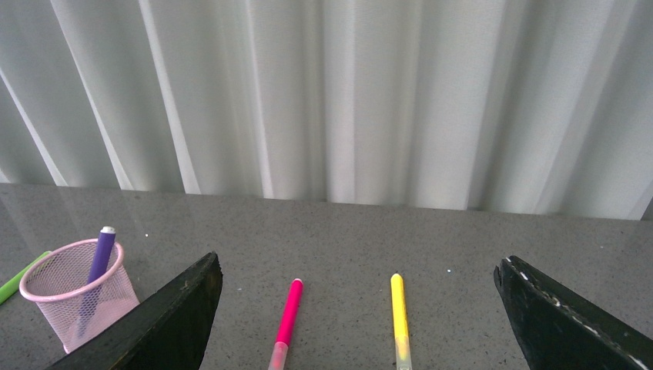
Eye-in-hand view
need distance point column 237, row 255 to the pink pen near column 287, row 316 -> about 17.0 centimetres
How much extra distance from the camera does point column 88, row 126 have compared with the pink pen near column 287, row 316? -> about 27.7 centimetres
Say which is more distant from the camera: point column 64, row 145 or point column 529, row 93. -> point column 64, row 145
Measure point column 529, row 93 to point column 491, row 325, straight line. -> about 39.0 centimetres
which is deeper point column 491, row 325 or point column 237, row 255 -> point column 237, row 255
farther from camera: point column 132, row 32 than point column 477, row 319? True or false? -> true
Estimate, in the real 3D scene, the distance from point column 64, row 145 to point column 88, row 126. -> about 8.7 centimetres
